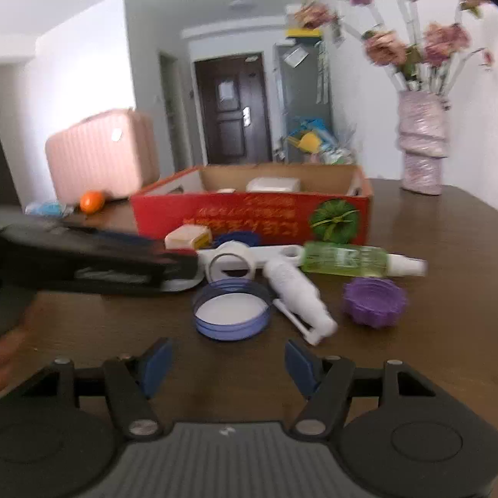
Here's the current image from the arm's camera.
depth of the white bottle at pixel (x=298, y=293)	22 cm
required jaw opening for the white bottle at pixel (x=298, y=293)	3 cm
